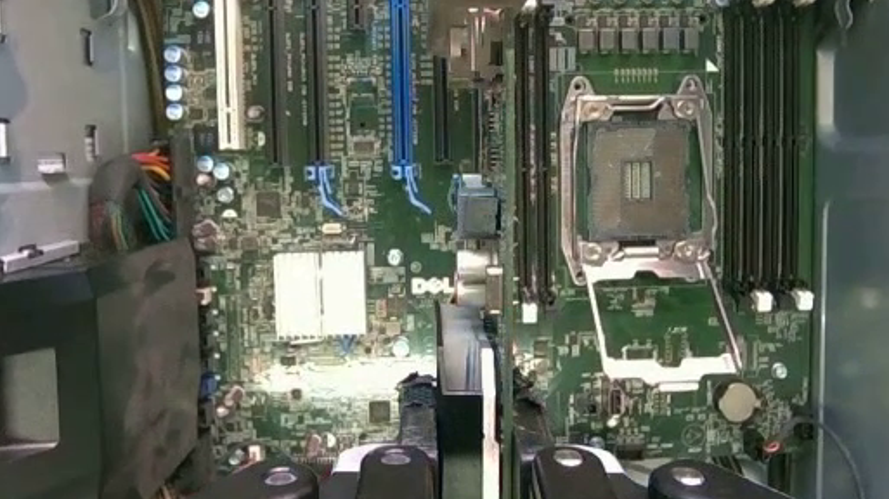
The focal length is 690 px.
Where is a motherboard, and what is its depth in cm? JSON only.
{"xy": [338, 142], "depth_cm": 33.5}
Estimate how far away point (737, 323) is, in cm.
34.6
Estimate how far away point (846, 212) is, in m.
0.321
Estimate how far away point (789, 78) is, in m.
0.336
